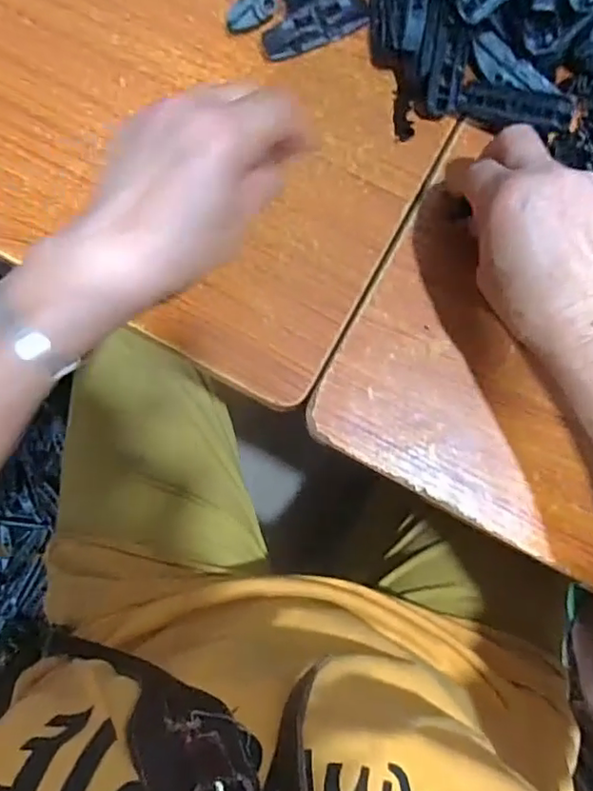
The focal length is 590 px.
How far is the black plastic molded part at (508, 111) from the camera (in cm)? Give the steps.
Endpoints: (457, 103), (573, 117)
Actual span: about 7.4 cm
Span in pixels = sqrt((573 - 457)^2 + (117 - 103)^2) = 117 px
Depth = focal length * actual span / span in pixels = 590 * 7.4 / 117 = 37.3 cm
